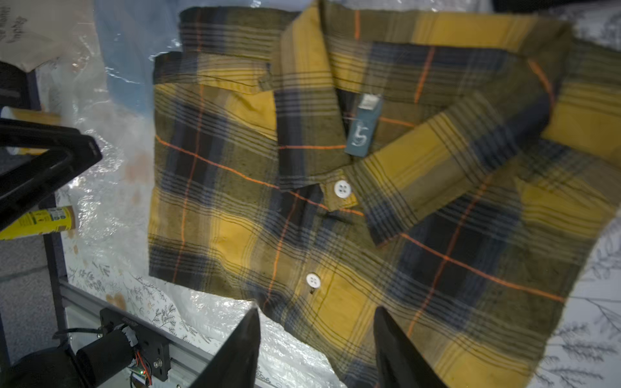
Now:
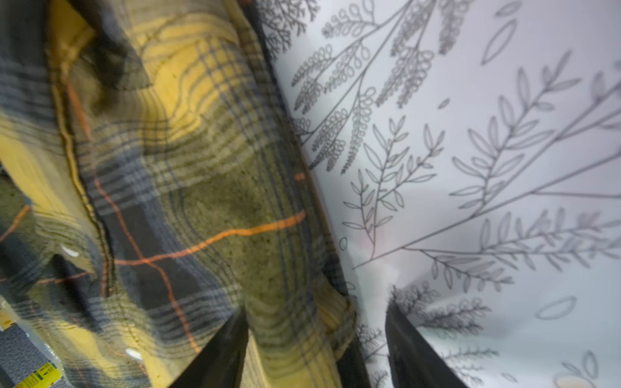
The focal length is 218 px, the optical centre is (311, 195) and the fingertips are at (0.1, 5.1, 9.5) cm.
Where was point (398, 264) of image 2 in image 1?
[575, 306]
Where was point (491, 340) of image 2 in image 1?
[604, 369]
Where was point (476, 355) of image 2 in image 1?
[587, 375]
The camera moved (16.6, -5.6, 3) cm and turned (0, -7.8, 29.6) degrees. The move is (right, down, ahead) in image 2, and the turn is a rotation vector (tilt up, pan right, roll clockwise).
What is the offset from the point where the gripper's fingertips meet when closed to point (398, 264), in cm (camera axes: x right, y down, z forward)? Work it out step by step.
In image 1: (575, 306)
Lens distortion: small
Corrected for the turn = (575, 306) rotated by (0, 7.8, -29.6) degrees = (691, 145)
Parallax in x = 691 − 398 = 293 px
Pixels from centre = 691 − 311 = 380 px
Depth = (focal length × move right − pixels from centre × move ahead) ÷ parallax = (218 × 16.6 − 380 × 3) ÷ 293 = (3618.8 − 1140) ÷ 293 = 2478.8 ÷ 293 = 8.5 cm
Right of the camera ≈ 3.4 cm
Down from the camera ≈ 2.5 cm
Offset = (right, down, depth) − fingertips = (3.4, 2.5, 8.5) − (0.1, 5.1, 9.5) = (3.3, -2.6, -1.0) cm
Is that point where the fingertips would close? no
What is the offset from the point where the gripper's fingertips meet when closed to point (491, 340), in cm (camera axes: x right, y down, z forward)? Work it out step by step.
In image 1: (604, 369)
Lens distortion: small
Corrected for the turn = (604, 369) rotated by (0, 7.8, -29.6) degrees = (775, 194)
Parallax in x = 775 − 491 = 284 px
Pixels from centre = 775 − 311 = 464 px
Depth = (focal length × move right − pixels from centre × move ahead) ÷ parallax = (218 × 16.6 − 464 × 3) ÷ 284 = (3618.8 − 1392) ÷ 284 = 2226.8 ÷ 284 = 7.8 cm
Right of the camera ≈ 6.5 cm
Down from the camera ≈ 4.9 cm
Offset = (right, down, depth) − fingertips = (6.5, 4.9, 7.8) − (0.1, 5.1, 9.5) = (6.4, -0.2, -1.7) cm
Is that point where the fingertips would close? no
